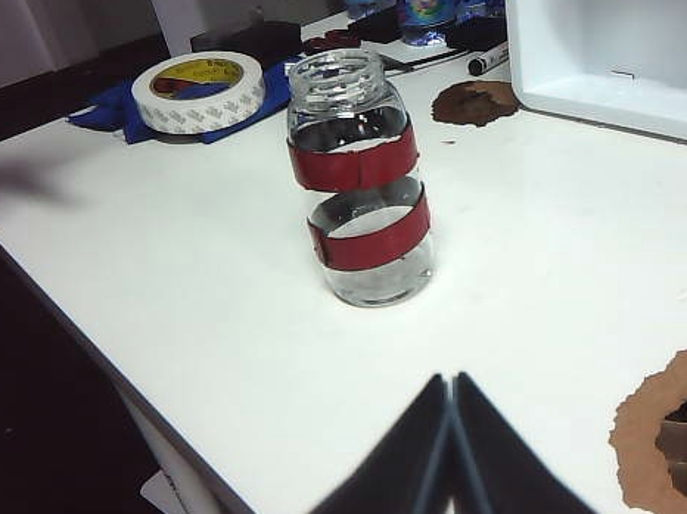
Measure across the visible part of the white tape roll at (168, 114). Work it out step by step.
Physical span: about 10.9 cm
Opposite edges: (137, 105), (263, 78)
Span in pixels = sqrt((263 - 137)^2 + (105 - 78)^2) = 129 px
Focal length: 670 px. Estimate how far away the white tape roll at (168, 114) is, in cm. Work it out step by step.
Depth = focal length * physical span / span in pixels = 670 * 10.9 / 129 = 56.6 cm
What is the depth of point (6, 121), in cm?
302.0
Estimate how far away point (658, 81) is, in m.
0.51
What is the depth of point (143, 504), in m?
1.12
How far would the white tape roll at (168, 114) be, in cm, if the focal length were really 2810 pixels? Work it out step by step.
Depth = focal length * physical span / span in pixels = 2810 * 10.9 / 129 = 237.4 cm
